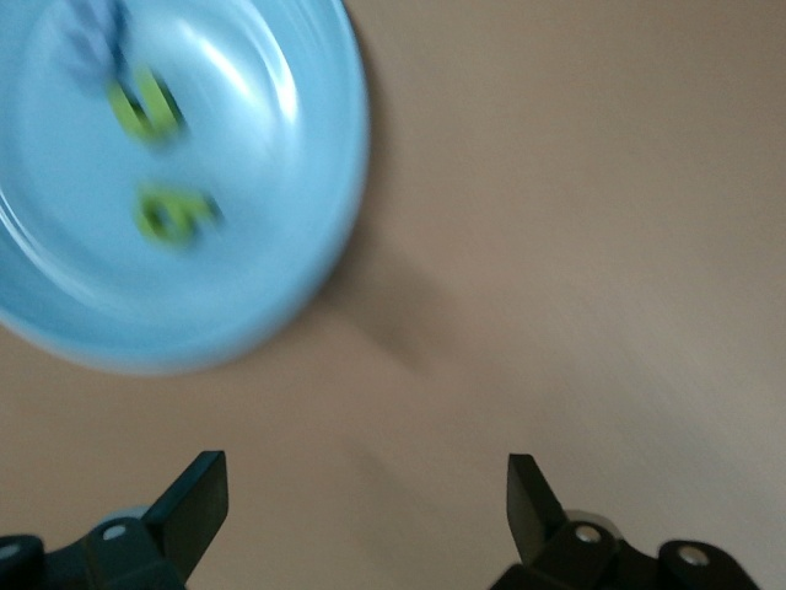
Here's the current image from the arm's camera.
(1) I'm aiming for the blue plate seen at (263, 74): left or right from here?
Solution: Left, that's it.
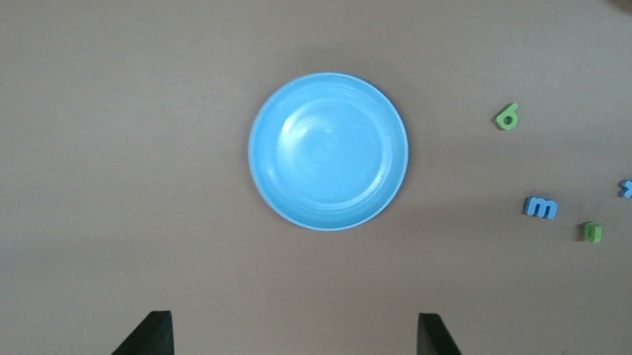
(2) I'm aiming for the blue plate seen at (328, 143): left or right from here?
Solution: Right, that's it.
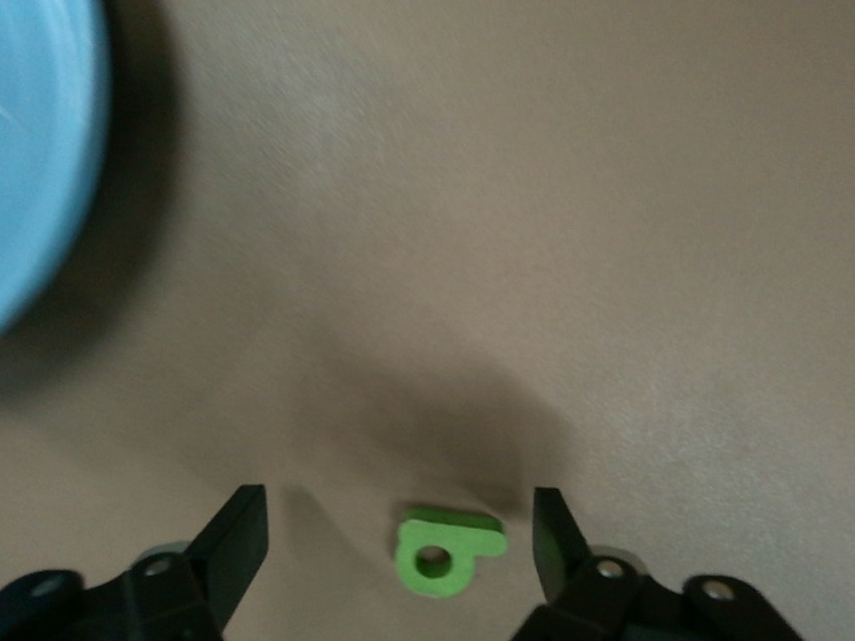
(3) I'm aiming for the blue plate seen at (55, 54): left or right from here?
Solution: Left, that's it.
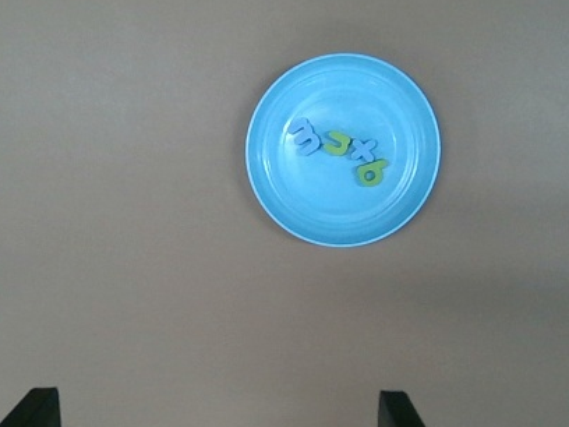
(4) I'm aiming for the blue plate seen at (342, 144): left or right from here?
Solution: Right, that's it.
